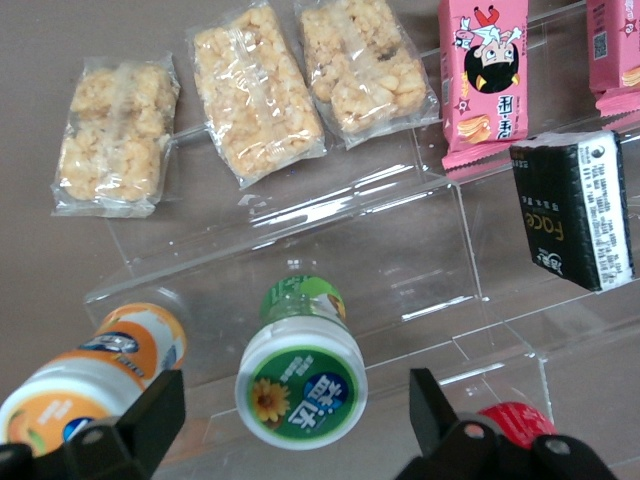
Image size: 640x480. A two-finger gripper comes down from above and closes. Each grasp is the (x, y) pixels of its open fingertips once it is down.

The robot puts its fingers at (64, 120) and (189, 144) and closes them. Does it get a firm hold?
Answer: Yes

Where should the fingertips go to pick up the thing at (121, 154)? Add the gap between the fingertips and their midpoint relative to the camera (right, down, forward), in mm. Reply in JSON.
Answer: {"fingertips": [[62, 131], [190, 143]], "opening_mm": 89, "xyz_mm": [-139, -73, 270]}

